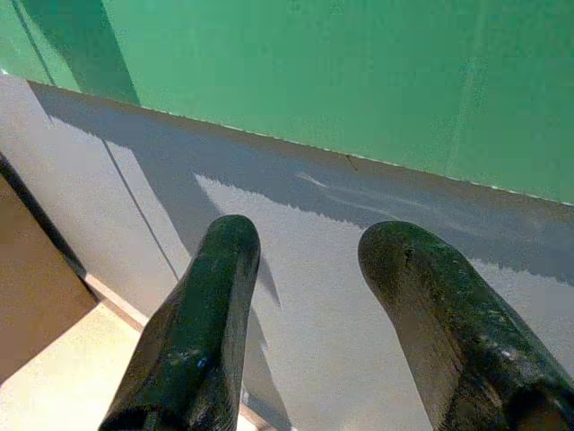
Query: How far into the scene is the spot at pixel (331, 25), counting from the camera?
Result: 4.2 in from the camera.
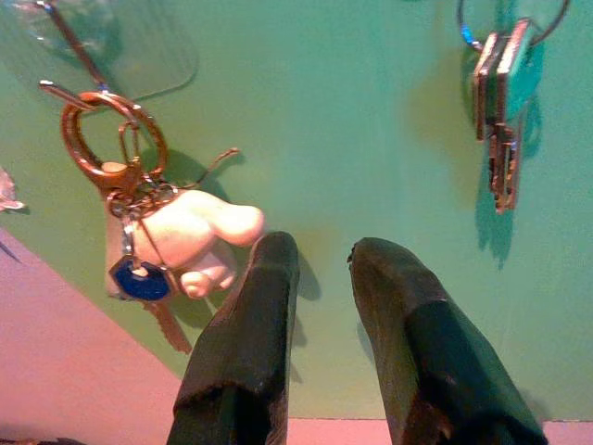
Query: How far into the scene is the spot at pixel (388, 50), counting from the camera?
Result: 3.7 in from the camera.
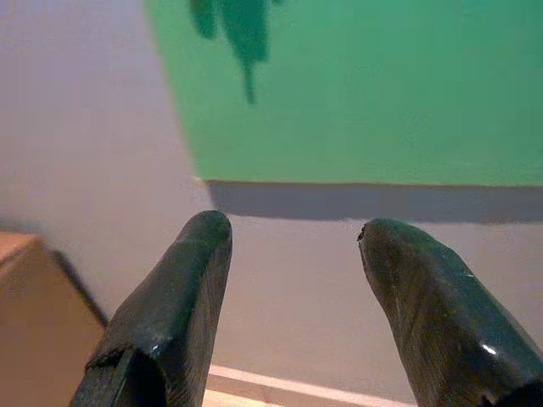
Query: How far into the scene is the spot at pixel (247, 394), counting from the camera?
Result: 32.4 in from the camera.
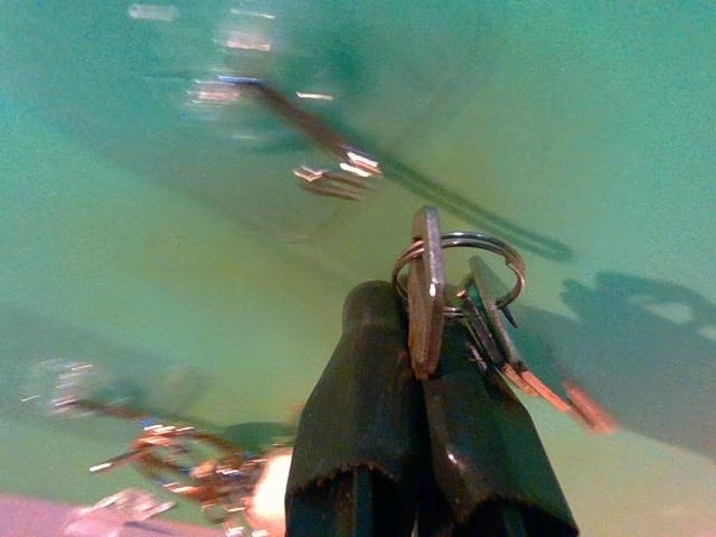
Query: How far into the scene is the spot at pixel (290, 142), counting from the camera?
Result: 3.4 in from the camera.
